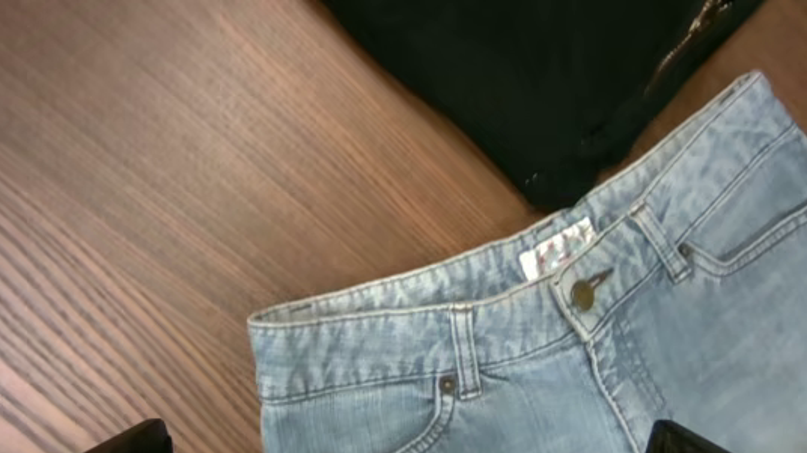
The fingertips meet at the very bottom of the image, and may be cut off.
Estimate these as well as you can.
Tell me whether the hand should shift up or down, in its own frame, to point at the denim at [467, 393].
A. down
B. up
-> A.
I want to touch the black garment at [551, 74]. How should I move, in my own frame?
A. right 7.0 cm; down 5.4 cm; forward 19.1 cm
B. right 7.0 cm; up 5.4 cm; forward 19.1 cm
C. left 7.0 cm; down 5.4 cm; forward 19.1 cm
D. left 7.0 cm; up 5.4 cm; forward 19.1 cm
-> B.
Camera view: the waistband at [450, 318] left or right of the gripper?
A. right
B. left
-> A.
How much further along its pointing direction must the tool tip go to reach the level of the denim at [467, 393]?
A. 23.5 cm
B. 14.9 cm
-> B.
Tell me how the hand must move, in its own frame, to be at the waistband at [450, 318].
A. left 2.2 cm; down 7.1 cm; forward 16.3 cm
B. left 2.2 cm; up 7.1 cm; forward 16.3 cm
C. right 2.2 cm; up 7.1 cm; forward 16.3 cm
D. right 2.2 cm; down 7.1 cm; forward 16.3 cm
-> D.
